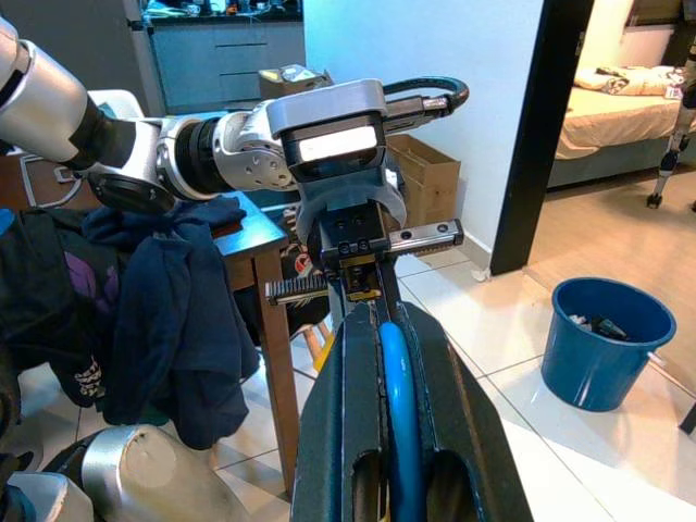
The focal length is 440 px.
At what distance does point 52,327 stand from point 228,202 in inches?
12.03

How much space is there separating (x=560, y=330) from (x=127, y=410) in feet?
3.306

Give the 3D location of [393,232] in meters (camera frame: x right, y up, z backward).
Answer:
(0.025, 0.013, -0.238)

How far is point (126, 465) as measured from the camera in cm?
37.8

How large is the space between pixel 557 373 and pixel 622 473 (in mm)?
260

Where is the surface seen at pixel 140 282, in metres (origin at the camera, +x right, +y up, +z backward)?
(-0.261, -0.034, -0.563)

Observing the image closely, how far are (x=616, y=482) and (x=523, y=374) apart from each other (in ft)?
1.101

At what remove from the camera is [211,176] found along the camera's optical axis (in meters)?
0.358

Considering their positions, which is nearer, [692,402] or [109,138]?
[109,138]

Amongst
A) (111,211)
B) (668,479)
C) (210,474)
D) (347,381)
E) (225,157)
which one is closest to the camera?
(347,381)

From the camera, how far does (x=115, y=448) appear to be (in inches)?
15.21

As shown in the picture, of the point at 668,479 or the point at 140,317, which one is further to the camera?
the point at 668,479

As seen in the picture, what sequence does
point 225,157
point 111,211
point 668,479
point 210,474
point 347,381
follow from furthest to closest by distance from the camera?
point 668,479 → point 111,211 → point 210,474 → point 225,157 → point 347,381

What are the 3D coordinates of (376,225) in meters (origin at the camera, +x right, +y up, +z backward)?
(0.016, 0.015, -0.226)

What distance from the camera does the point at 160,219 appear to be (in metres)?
0.628

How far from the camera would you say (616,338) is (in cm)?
112.2

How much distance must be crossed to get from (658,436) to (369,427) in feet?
4.453

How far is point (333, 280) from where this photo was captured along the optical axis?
229 mm

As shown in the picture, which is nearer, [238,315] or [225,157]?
[225,157]

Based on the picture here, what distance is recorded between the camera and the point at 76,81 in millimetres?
326

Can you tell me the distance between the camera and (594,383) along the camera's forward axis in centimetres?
111.1

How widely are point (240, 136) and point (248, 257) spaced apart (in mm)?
338

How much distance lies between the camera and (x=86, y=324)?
0.537 metres
